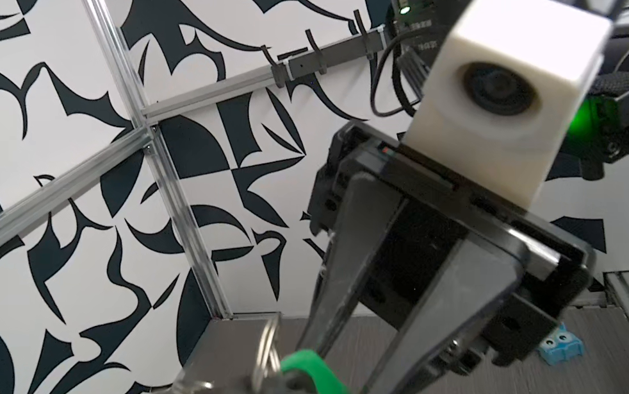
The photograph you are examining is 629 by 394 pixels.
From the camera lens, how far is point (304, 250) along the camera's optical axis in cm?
88.9

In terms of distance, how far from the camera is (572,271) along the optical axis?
0.164m

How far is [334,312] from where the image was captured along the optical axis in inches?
5.68

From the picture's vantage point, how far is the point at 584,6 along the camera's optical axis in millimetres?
108

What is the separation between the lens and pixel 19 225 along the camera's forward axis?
54.8 centimetres

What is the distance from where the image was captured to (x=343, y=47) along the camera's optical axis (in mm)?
677

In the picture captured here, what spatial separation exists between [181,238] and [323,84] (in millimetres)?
446

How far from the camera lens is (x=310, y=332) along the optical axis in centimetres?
14.2

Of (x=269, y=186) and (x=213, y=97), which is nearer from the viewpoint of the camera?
(x=213, y=97)

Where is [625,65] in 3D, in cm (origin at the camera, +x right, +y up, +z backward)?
(15.4, 6.3, -23.8)

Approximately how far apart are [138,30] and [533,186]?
78.4cm

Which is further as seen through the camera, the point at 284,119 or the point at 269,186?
the point at 269,186

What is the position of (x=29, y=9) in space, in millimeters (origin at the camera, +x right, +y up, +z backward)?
(-464, 285, -617)

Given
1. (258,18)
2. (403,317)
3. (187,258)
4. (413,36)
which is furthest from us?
(187,258)

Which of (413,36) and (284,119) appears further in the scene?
(284,119)

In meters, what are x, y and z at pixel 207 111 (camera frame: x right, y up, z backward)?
(-0.210, 0.156, -0.805)

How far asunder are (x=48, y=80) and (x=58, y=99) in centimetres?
3.2

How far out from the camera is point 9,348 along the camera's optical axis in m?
0.550

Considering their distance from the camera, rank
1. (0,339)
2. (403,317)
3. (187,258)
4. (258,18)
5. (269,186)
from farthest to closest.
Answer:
1. (187,258)
2. (269,186)
3. (258,18)
4. (0,339)
5. (403,317)

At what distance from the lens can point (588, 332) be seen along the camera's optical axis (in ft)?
2.243

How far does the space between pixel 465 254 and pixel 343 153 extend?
6.0cm

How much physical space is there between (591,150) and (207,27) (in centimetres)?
64.4
